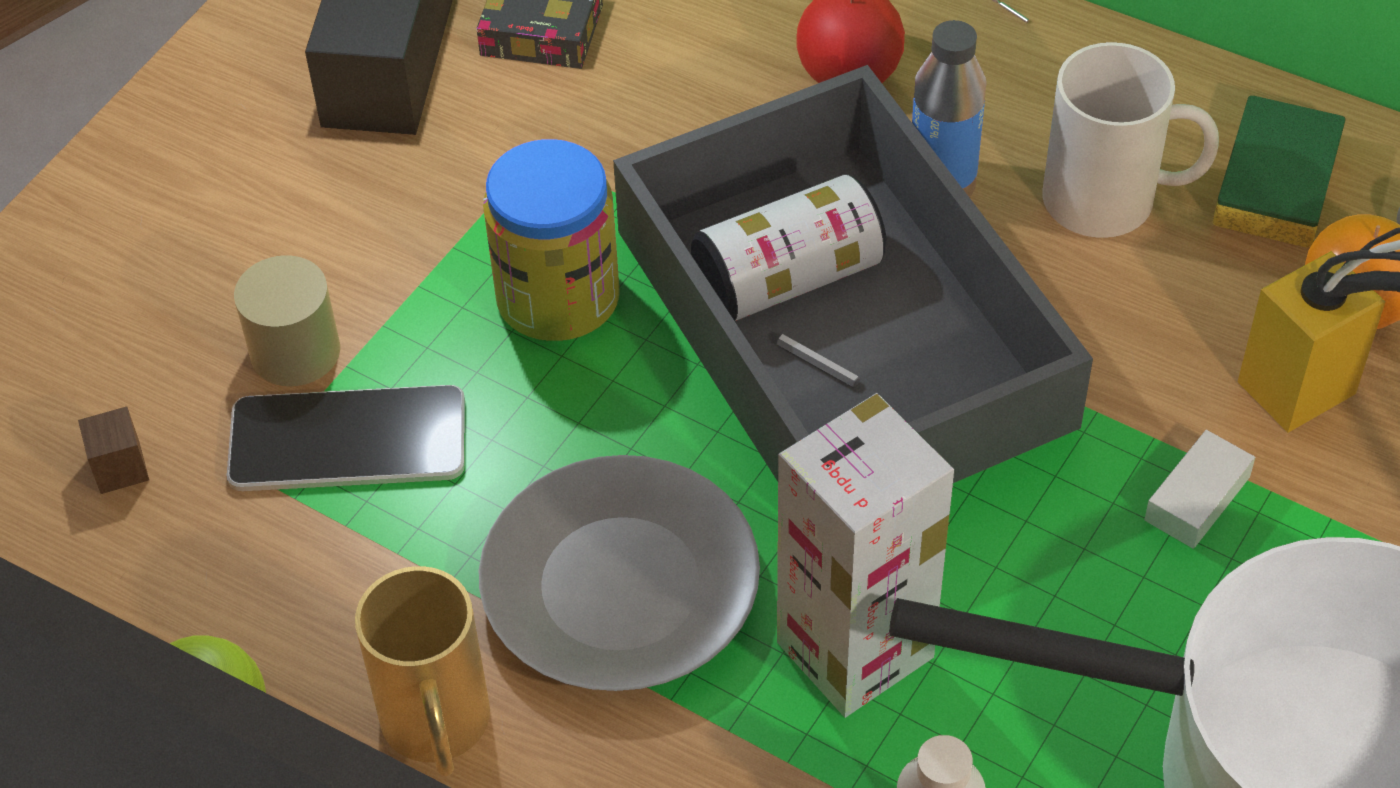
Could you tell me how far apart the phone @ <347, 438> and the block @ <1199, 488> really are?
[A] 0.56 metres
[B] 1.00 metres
A
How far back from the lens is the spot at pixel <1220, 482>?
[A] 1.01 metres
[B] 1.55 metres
B
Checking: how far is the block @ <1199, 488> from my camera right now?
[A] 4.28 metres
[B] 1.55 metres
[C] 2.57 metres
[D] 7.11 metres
B
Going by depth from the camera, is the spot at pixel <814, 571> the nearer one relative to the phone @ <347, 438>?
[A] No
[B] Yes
B
